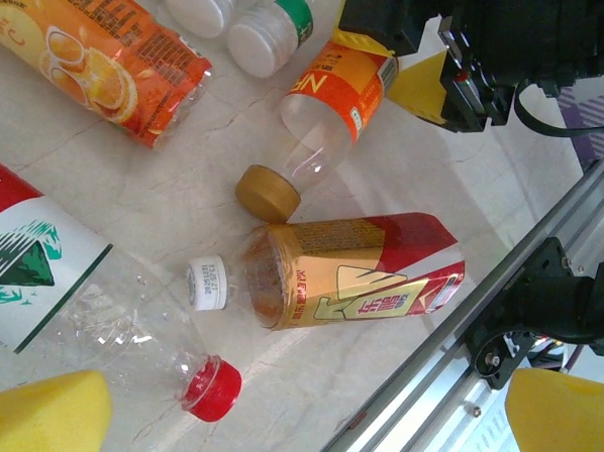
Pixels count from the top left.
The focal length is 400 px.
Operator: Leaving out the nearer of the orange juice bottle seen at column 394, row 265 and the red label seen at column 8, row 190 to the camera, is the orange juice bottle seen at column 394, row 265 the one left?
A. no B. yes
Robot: B
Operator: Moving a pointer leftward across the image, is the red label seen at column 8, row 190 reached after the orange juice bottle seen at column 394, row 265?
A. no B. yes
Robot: B
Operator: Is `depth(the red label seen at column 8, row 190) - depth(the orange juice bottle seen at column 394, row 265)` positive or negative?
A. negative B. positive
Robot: A
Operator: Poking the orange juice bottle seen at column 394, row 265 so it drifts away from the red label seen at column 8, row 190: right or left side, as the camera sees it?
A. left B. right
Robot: A
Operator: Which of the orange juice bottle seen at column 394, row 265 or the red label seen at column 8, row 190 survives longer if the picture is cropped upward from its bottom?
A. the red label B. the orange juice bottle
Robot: A
